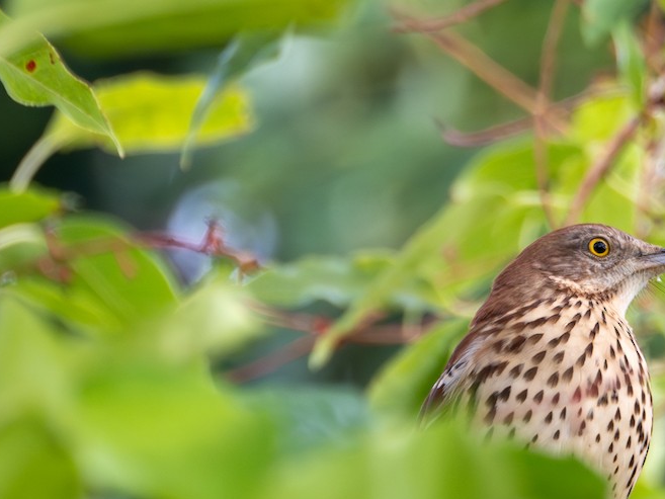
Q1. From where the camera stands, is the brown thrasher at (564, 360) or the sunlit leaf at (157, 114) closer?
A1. Should be the sunlit leaf.

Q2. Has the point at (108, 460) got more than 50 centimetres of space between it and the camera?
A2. no

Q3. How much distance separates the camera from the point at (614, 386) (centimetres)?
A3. 61.3 centimetres.

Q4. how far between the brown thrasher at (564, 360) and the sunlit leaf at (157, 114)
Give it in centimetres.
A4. Around 15.4 centimetres.

